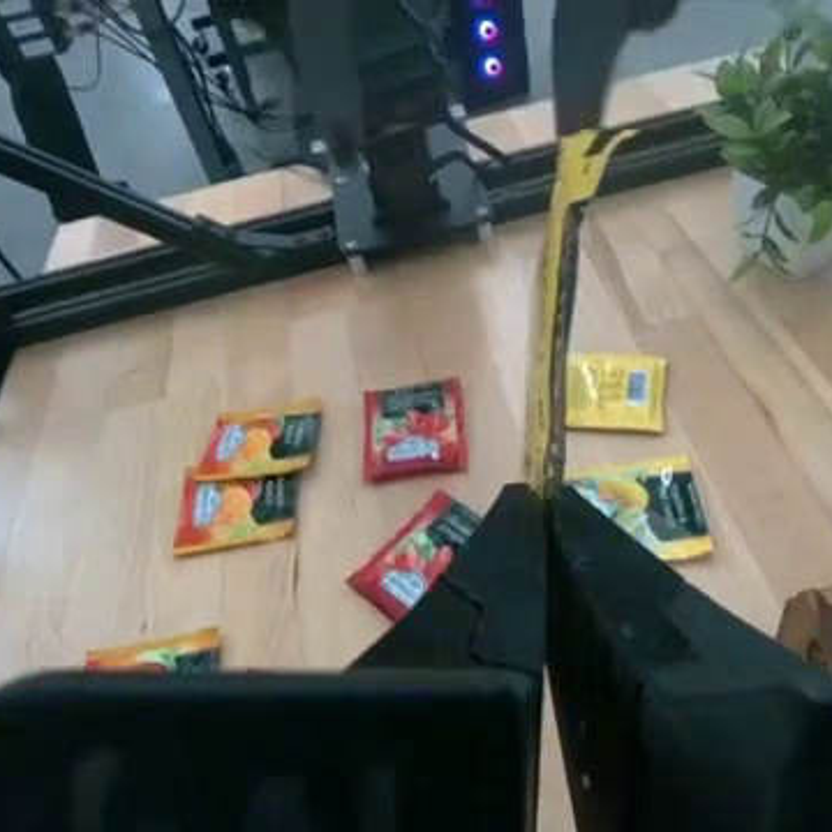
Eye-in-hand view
Which of the two gets the smaller horizontal pixel coordinate, the red sachet at x=414, y=414 or the yellow sachet at x=615, y=382? The red sachet.
Of the red sachet at x=414, y=414 and the yellow sachet at x=615, y=382, how many sit further right in the photo than the yellow sachet at x=615, y=382: none or one? None.
